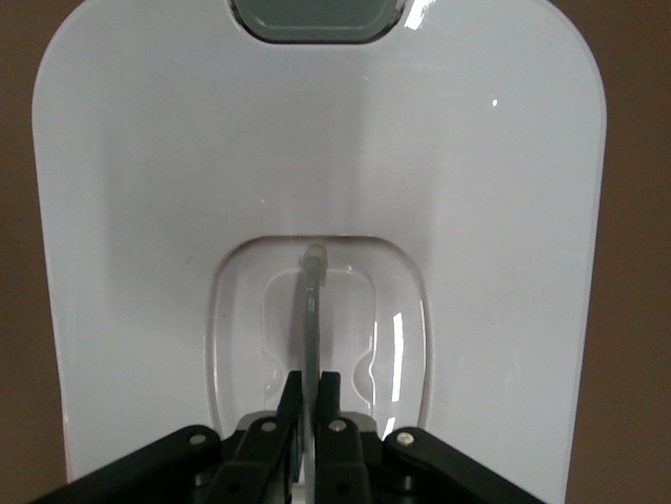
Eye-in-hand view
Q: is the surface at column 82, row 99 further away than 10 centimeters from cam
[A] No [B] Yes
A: [B] Yes
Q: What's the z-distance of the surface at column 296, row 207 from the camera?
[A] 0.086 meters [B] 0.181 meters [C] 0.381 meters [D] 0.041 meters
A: [B] 0.181 meters
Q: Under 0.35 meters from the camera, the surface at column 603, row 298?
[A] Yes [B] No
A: [A] Yes
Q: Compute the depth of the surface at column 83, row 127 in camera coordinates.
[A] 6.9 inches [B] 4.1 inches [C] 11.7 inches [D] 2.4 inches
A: [A] 6.9 inches
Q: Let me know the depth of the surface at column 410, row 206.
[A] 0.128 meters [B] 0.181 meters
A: [B] 0.181 meters
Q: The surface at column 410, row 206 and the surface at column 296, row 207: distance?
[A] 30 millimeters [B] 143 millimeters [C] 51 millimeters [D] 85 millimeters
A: [C] 51 millimeters
